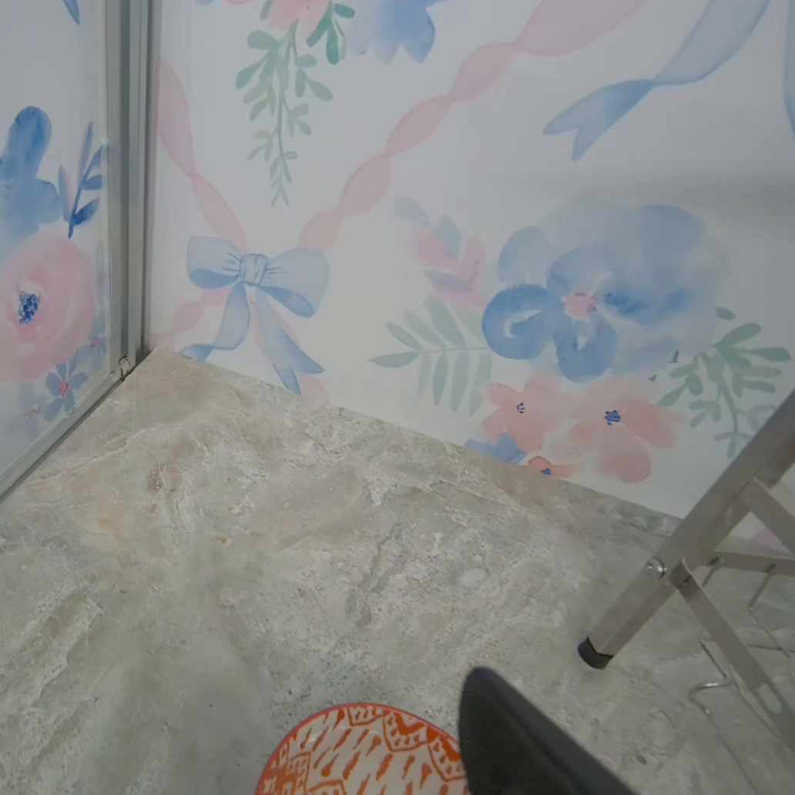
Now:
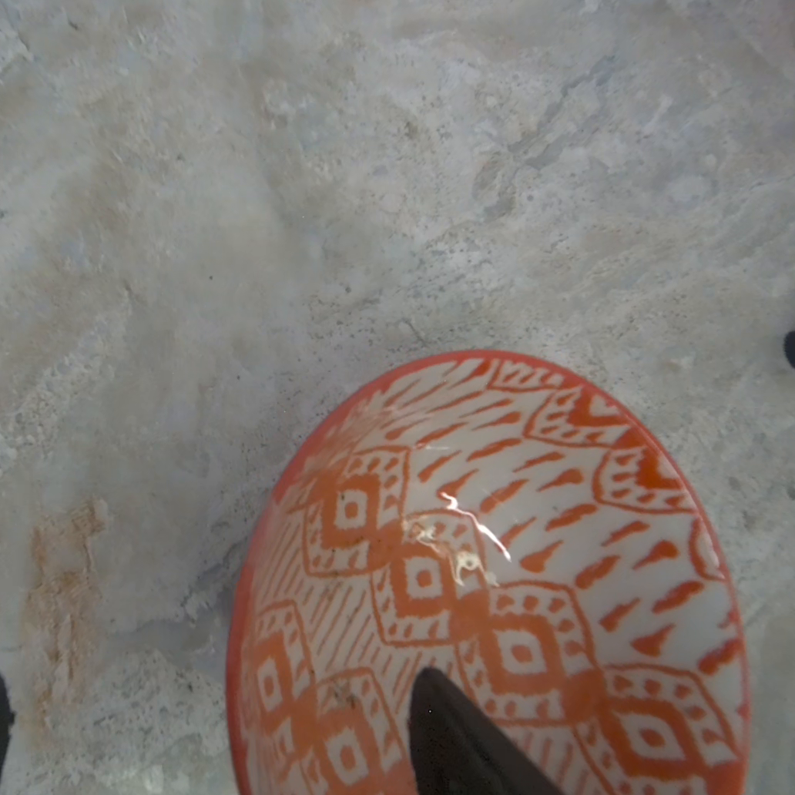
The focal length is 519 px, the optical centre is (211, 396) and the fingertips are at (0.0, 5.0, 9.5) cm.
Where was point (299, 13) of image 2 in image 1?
[229, 552]
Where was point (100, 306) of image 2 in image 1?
[153, 739]
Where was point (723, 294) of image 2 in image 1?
[522, 633]
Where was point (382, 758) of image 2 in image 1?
out of view
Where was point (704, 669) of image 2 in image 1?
out of view
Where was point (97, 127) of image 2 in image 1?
[139, 638]
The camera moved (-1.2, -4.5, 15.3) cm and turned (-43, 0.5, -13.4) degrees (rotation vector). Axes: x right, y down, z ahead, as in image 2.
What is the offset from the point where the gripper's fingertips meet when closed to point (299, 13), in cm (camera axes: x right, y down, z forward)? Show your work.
Same point in image 1: (229, 552)
Lens distortion: small, but non-square pixels can throw off triangulation
Depth by eye ≈ 17.7 cm
Right of the camera ≈ 3.0 cm
Down from the camera ≈ -12.3 cm
Offset = (right, down, depth) - fingertips = (3.0, -12.3, 17.7) - (0.0, 5.0, 9.5) = (3.0, -17.3, 8.2) cm
Between the fingers? no
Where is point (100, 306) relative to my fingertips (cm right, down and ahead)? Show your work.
Same point in image 1: (153, 739)
Lens distortion: small, but non-square pixels can throw off triangulation
Depth by eye ≈ 14.8 cm
Right of the camera ≈ -3.2 cm
Down from the camera ≈ -2.4 cm
Offset = (right, down, depth) - fingertips = (-3.2, -2.4, 14.8) - (0.0, 5.0, 9.5) = (-3.2, -7.4, 5.3) cm
Between the fingers? no
